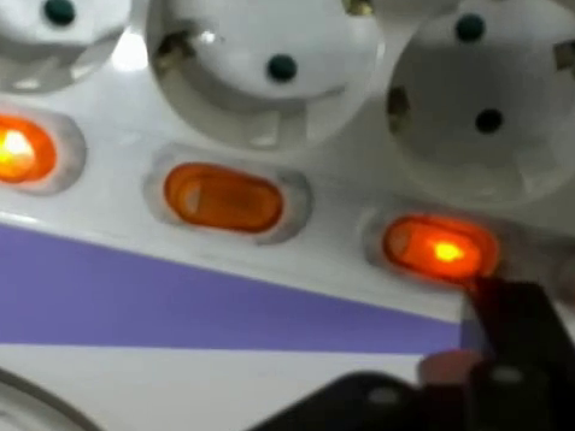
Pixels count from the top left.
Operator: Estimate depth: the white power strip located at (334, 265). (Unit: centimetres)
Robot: 17.1 cm.
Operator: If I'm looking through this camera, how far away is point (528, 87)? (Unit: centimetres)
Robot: 17.1 cm.
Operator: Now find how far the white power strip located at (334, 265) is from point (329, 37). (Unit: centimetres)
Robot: 4.3 cm.
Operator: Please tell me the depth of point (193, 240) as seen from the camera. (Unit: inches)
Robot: 6.7 in.
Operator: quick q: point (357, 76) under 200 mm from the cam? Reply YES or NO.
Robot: YES.
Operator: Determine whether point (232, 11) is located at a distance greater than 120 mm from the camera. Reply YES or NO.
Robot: YES.
